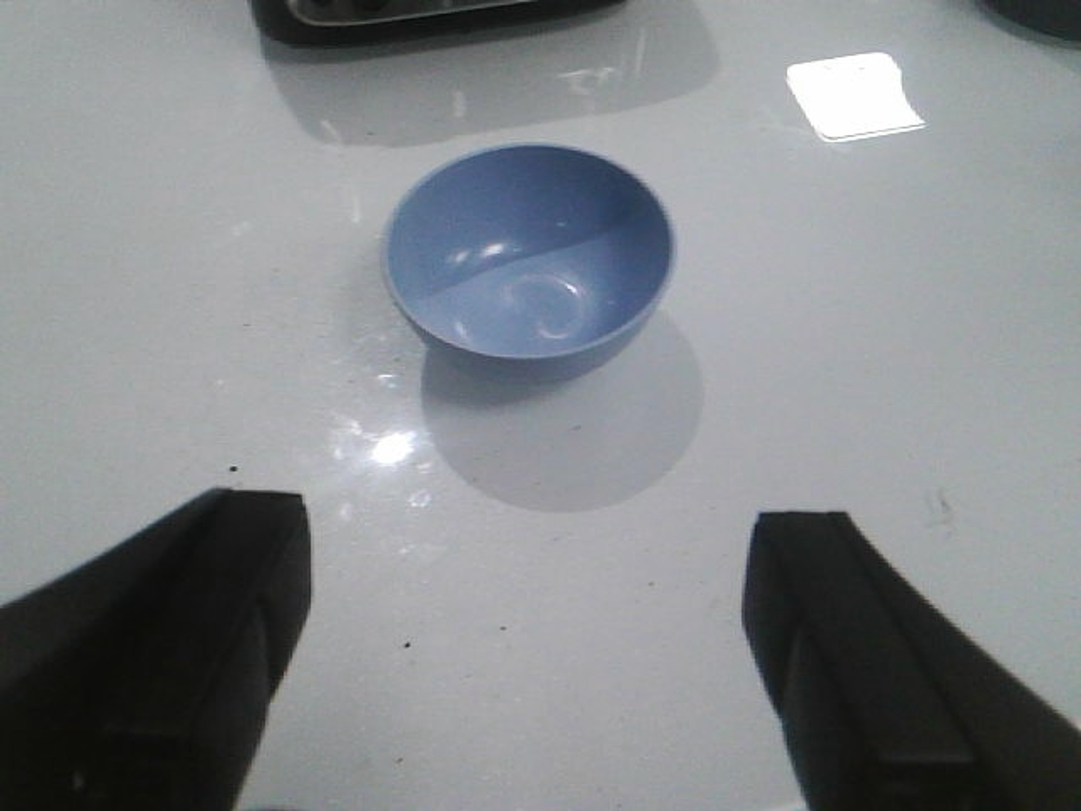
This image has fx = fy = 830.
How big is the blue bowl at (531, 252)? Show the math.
True size ≈ 13.0 cm
Edge pixels: (387, 241), (666, 281)
Apparent size = √((666 - 387)² + (281 - 241)²) = 282 px
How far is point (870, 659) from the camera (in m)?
0.082
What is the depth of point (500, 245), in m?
0.437
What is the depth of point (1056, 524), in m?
0.353
